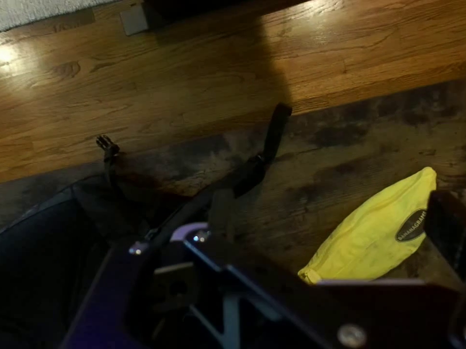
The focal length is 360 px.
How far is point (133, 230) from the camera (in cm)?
44.1
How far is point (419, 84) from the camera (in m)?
1.205
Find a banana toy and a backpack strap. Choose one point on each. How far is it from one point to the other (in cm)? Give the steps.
Banana toy: at (365, 232), depth ≈ 43.9 cm
Backpack strap: at (276, 133), depth ≈ 46.9 cm
Difference across the image ≈ 16.7 cm
Depth difference = 46.9 − 43.9 = 3.0 cm
Straight-line distance = √(difference across the image² + depth difference²) = √(16.7² + 3.0²) = 17.0 cm
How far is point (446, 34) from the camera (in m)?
1.174
